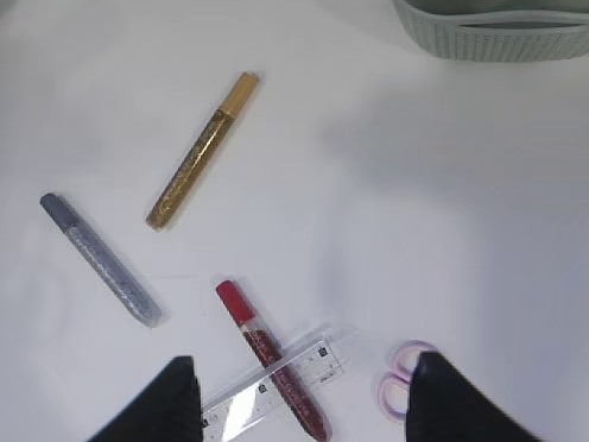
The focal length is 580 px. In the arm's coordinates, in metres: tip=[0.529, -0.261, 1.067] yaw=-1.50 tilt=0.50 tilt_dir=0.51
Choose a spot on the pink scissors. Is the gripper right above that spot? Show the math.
Pink scissors: at (405, 357)
Spot straight below the gripper: (384, 294)
Offset right in the image: about 0.014 m
Offset up in the image: about -0.041 m
Image right, in the arm's axes = (cos(yaw), sin(yaw)) = (cos(-1.50), sin(-1.50)) = (0.071, -0.997)
Image up, in the arm's axes = (-sin(yaw), cos(yaw)) = (0.997, 0.071)
Move = offset right * image right + offset up * image up = 0.014 * (0.071, -0.997) + (-0.041) * (0.997, 0.071) = (-0.040, -0.017) m
New position = tip + move = (0.529, -0.261) + (-0.040, -0.017) = (0.489, -0.278) m
Length of the move = sqrt((-0.040)^2 + (-0.017)^2) = 0.043 m
Lined up (within 0.02 m)? 0.043 >= 0.02, so no
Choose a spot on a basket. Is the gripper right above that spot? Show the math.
Basket: at (511, 24)
Spot straight below the gripper: (384, 294)
Offset right in the image: about 0.070 m
Offset up in the image: about 0.145 m
Image right, in the arm's axes = (cos(yaw), sin(yaw)) = (cos(-1.50), sin(-1.50)) = (0.071, -0.997)
Image up, in the arm's axes = (-sin(yaw), cos(yaw)) = (0.997, 0.071)
Move = offset right * image right + offset up * image up = 0.070 * (0.071, -0.997) + 0.145 * (0.997, 0.071) = (0.150, -0.059) m
New position = tip + move = (0.529, -0.261) + (0.150, -0.059) = (0.679, -0.320) m
Length of the move = sqrt(0.150^2 + (-0.059)^2) = 0.161 m
Lined up (within 0.02 m)? 0.161 >= 0.02, so no
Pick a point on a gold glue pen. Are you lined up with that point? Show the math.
Gold glue pen: at (187, 176)
Spot straight below the gripper: (384, 294)
Offset right in the image: about -0.140 m
Offset up in the image: about 0.083 m
Image right, in the arm's axes = (cos(yaw), sin(yaw)) = (cos(-1.50), sin(-1.50)) = (0.071, -0.997)
Image up, in the arm's axes = (-sin(yaw), cos(yaw)) = (0.997, 0.071)
Move = offset right * image right + offset up * image up = -0.140 * (0.071, -0.997) + 0.083 * (0.997, 0.071) = (0.073, 0.145) m
New position = tip + move = (0.529, -0.261) + (0.073, 0.145) = (0.602, -0.116) m
Length of the move = sqrt(0.073^2 + 0.145^2) = 0.162 m
Lined up (within 0.02 m)? 0.162 >= 0.02, so no
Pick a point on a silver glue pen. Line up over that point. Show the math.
Silver glue pen: at (78, 232)
Spot straight below the gripper: (384, 294)
Offset right in the image: about -0.224 m
Offset up in the image: about 0.044 m
Image right, in the arm's axes = (cos(yaw), sin(yaw)) = (cos(-1.50), sin(-1.50)) = (0.071, -0.997)
Image up, in the arm's axes = (-sin(yaw), cos(yaw)) = (0.997, 0.071)
Move = offset right * image right + offset up * image up = -0.224 * (0.071, -0.997) + 0.044 * (0.997, 0.071) = (0.028, 0.226) m
New position = tip + move = (0.529, -0.261) + (0.028, 0.226) = (0.557, -0.035) m
Length of the move = sqrt(0.028^2 + 0.226^2) = 0.228 m
Lined up before moving (within 0.02 m)? 0.228 >= 0.02, so no
